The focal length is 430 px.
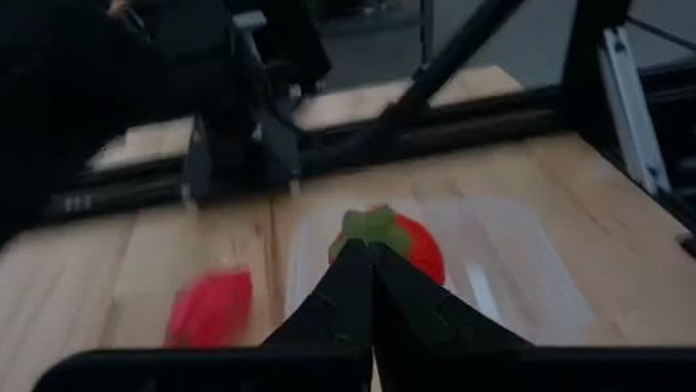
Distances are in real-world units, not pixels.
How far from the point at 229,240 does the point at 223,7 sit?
205 mm

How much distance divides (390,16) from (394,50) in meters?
0.539

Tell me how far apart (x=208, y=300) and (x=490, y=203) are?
0.258 metres

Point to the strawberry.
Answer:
(394, 238)

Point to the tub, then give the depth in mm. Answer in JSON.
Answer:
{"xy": [522, 265], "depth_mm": 338}

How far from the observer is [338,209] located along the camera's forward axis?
1.343 ft

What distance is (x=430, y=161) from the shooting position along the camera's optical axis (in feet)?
1.483

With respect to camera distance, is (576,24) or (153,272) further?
(576,24)

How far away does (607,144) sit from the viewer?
434 mm

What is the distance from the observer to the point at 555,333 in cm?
29.2

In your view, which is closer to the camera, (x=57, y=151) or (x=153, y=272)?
(x=57, y=151)

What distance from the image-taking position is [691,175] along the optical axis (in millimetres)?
426

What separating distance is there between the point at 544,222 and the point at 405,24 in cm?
262.1

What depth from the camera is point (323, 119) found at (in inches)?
21.23

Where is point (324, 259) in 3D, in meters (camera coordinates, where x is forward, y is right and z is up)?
(0.362, -0.020, -0.054)

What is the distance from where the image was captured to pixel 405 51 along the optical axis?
93.89 inches

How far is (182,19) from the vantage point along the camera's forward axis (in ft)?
1.136

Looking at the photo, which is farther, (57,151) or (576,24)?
(576,24)

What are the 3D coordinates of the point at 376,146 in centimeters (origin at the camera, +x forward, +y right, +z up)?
(44.5, 2.9, 5.1)
